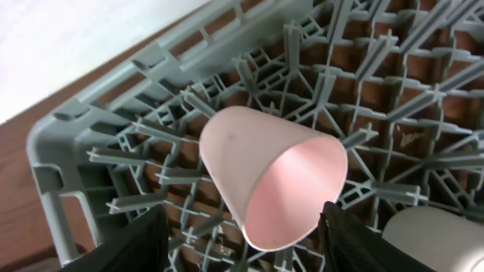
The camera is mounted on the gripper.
Please estimate how far the small white cup at (439,238) lies ahead of the gripper tips along its pointing axis. [inches] Number only. 2.4
Looking at this photo, what's the depth of the big grey lattice dishwasher rack at (91,136)? [inches] Number only. 11.1
how to center the jaws on the small white cup at (439,238)? left or right, up or down, how much
[inches] right 5.8 / down 2.9
